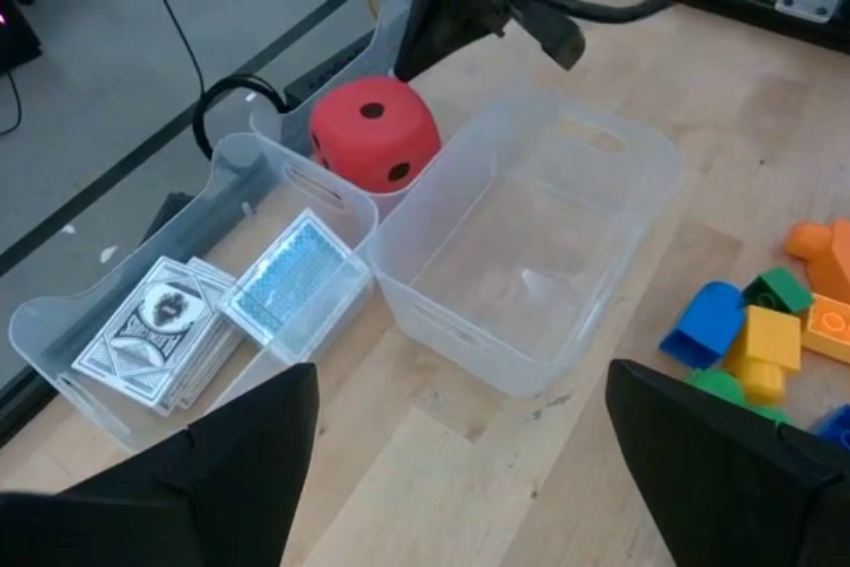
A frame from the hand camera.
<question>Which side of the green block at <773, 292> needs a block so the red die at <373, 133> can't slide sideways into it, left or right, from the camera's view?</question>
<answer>left</answer>
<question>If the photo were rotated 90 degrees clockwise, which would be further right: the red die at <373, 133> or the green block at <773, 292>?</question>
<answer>the red die</answer>
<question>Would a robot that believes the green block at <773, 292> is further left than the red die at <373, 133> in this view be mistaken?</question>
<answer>yes</answer>
